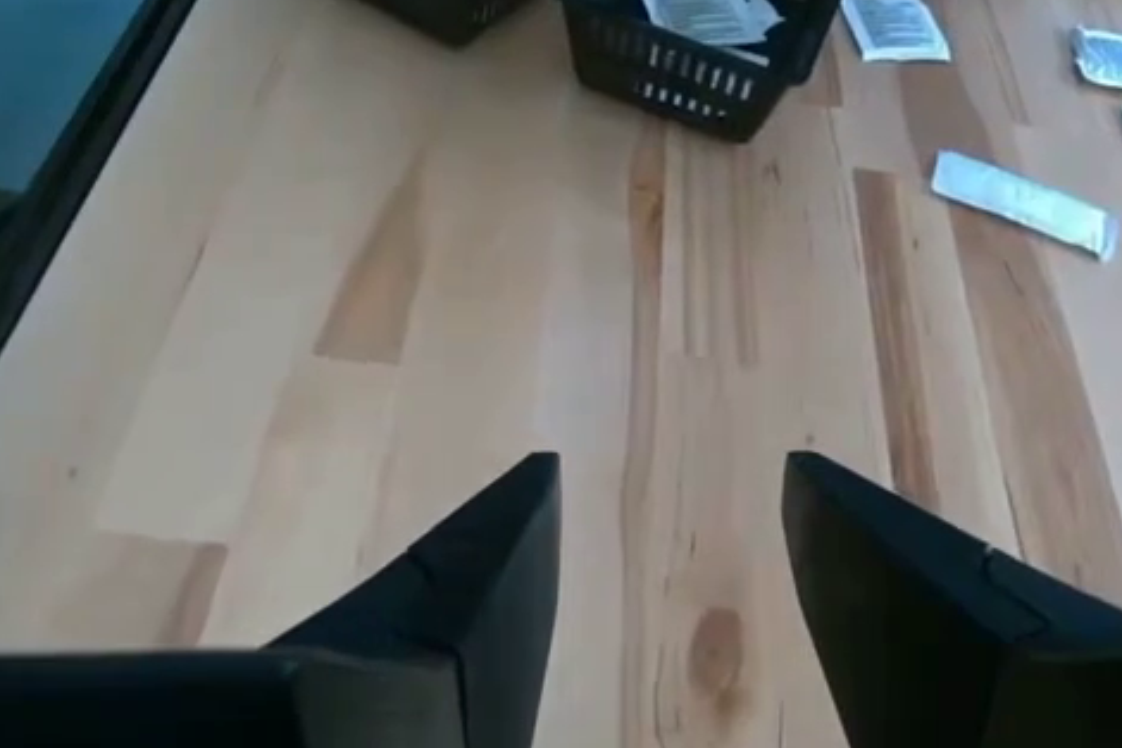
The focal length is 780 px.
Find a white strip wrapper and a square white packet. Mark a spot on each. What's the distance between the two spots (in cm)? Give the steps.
White strip wrapper: at (980, 184), depth ≈ 36.5 cm
Square white packet: at (894, 27), depth ≈ 41.8 cm
Gap across the image ≈ 9.9 cm
Depth gap = 41.8 - 36.5 = 5.3 cm
Distance = sqrt(gap across the image^2 + depth gap^2) = sqrt(9.9^2 + 5.3^2) = 11.2 cm
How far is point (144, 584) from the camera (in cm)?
23.1
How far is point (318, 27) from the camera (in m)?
0.364
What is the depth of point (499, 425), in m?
0.272
